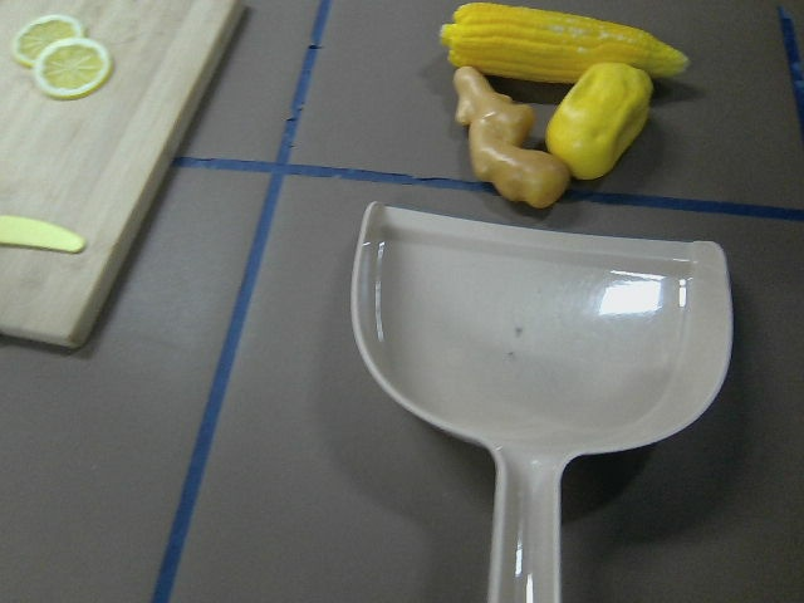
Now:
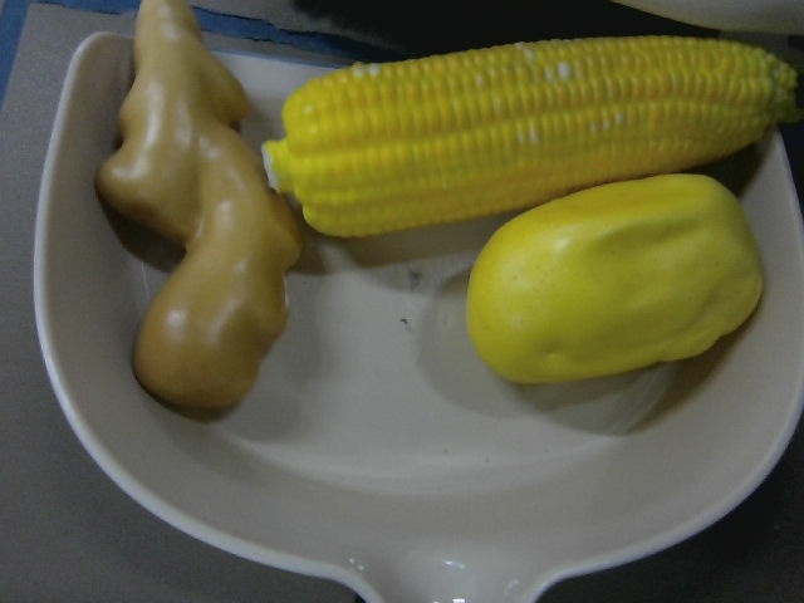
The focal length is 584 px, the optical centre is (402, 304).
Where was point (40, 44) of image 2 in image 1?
[291, 194]
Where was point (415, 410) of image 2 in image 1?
[511, 356]
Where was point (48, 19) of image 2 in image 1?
[294, 182]
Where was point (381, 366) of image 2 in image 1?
[489, 335]
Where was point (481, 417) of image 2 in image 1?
[549, 358]
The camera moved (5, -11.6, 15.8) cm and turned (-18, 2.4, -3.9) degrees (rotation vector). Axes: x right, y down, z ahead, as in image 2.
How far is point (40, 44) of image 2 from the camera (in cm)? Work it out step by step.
Same point in image 1: (291, 194)
Lens distortion: small
Without the rotation = (291, 194) rotated by (18, -2.4, 3.9) degrees = (266, -27)
Parallax in x = 266 - 40 = 226 px
Pixels from centre = 266 - 402 = -136 px
Depth = (focal length * move right - pixels from centre * move ahead) / parallax = (584 * 5 - (-136) * 15.8) / 226 = (2920 - (-2148.8)) / 226 = 5068.8 / 226 = 22.4 cm
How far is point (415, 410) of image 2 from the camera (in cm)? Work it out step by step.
Same point in image 1: (511, 356)
Lens distortion: small
Without the rotation = (511, 356) rotated by (18, -2.4, 3.9) degrees = (490, 177)
Parallax in y = 177 - 410 = -233 px
Pixels from centre = 177 - 304 = -127 px
Depth = (focal length * move down - pixels from centre * move ahead) / parallax = (584 * (-11.6) - (-127) * 15.8) / (-233) = (-6774.4 - (-2006.6)) / (-233) = -4767.8 / (-233) = 20.5 cm
